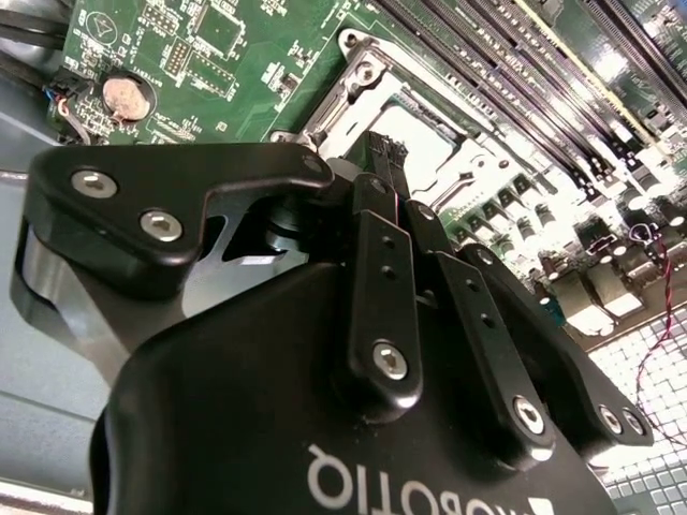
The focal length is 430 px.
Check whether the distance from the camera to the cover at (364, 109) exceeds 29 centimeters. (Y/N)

N

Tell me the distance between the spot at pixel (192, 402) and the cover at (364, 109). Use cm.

About 15.4 centimeters, straight-line.

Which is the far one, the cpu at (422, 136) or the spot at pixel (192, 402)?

The cpu at (422, 136) is the more distant one.

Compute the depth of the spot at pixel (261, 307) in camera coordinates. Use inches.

3.0 inches.

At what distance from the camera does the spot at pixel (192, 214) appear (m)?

It's 0.083 meters away.

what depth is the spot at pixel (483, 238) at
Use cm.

23.1 centimeters, roughly.

